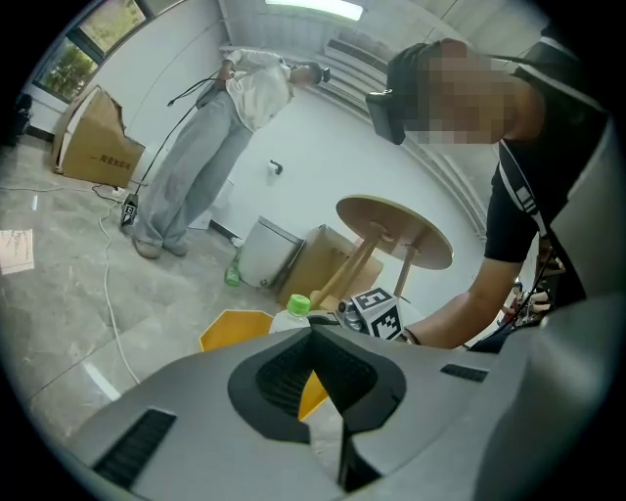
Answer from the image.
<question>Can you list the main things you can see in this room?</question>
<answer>two people, a gripper, a round wooden table, cardboard boxes, bottles, cables, a window, a ceiling light</answer>
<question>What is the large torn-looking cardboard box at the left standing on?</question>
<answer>the grey tiled floor</answer>
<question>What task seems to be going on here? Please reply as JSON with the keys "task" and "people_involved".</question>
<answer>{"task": "using or recording with hand-held grippers near a bottle", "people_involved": 2}</answer>
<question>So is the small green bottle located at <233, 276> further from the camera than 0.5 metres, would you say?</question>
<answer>yep</answer>
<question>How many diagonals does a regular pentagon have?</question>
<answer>five</answer>
